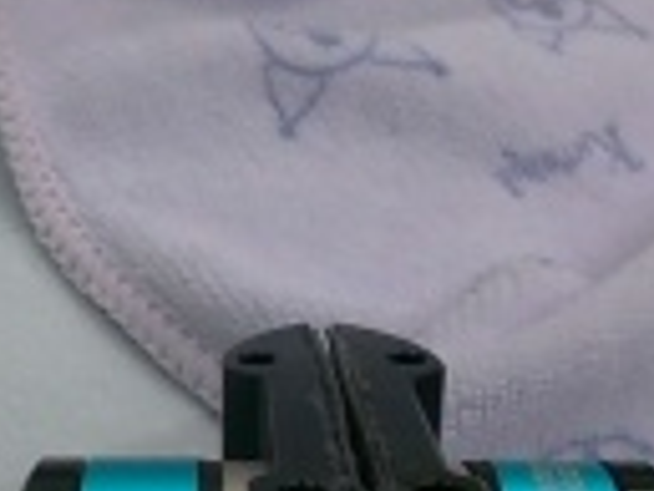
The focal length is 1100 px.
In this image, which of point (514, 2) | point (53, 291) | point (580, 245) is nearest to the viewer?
point (53, 291)

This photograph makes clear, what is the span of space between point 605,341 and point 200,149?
0.062 meters

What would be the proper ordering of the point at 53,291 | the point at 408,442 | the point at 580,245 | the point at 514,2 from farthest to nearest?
the point at 514,2, the point at 580,245, the point at 53,291, the point at 408,442

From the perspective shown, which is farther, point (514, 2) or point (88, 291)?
point (514, 2)

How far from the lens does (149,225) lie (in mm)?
145

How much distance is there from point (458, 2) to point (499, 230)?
5.1cm

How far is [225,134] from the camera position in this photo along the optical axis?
163mm

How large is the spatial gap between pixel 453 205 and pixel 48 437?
0.073 meters

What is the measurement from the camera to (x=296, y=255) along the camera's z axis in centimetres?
15.1

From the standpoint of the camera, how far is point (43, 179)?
0.483ft

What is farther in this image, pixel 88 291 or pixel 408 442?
pixel 88 291

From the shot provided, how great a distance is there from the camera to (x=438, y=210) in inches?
6.51

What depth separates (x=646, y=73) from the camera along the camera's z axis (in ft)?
0.664

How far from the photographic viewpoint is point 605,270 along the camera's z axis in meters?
0.163

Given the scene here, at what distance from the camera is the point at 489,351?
0.132 meters

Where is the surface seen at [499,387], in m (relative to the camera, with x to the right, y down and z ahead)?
(0.019, 0.016, 0.128)

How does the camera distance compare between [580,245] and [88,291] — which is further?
[580,245]

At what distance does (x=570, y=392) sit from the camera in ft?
0.437

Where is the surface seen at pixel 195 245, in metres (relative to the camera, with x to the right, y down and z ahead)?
(-0.017, 0.000, 0.144)

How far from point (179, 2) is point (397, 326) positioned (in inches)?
2.62

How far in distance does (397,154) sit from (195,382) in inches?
2.20

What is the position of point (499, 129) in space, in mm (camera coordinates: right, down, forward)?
(26, -18, 179)
